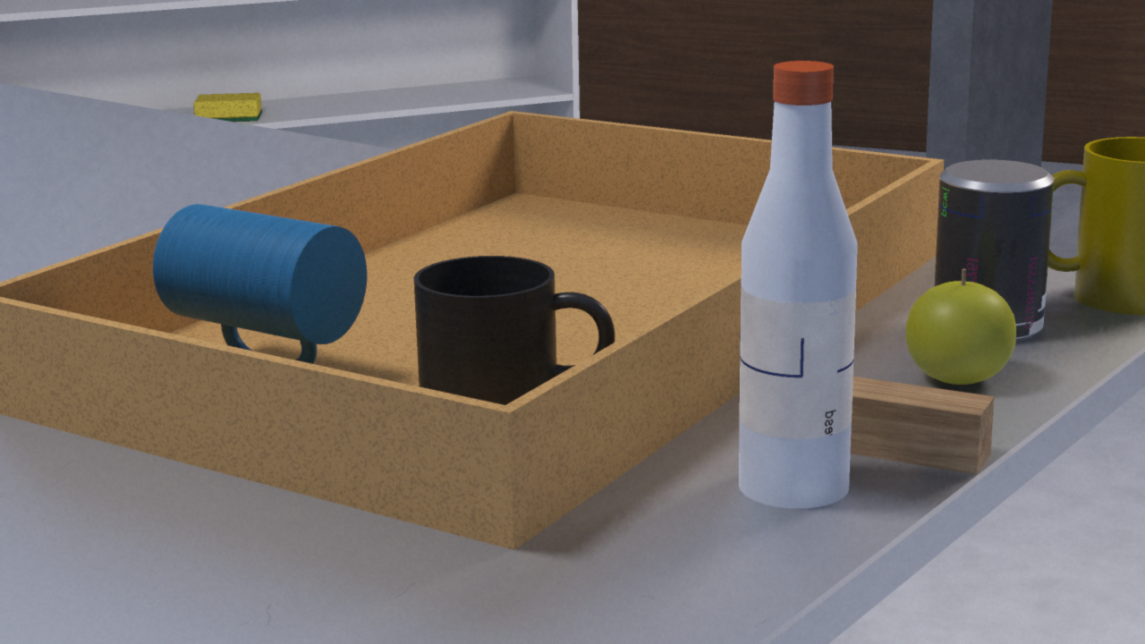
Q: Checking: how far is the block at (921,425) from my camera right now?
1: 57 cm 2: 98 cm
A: 2
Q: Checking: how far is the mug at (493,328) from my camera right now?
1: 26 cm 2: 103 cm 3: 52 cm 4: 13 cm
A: 2
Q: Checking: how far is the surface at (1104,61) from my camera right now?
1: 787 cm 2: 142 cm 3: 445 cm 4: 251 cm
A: 3
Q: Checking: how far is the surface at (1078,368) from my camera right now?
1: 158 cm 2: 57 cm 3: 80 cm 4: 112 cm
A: 4
